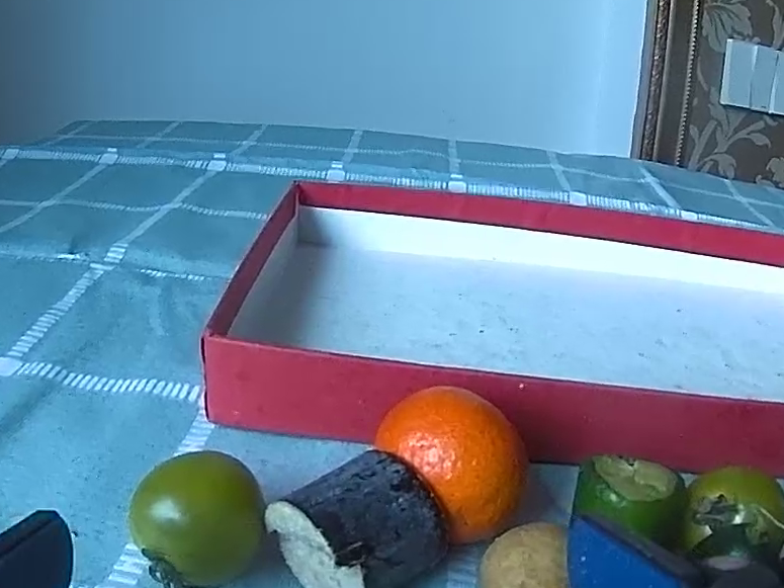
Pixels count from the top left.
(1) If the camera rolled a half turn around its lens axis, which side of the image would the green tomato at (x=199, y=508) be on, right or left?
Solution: right
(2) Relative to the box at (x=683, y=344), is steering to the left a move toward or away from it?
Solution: away from
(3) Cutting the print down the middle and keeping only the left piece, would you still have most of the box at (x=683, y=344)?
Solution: no
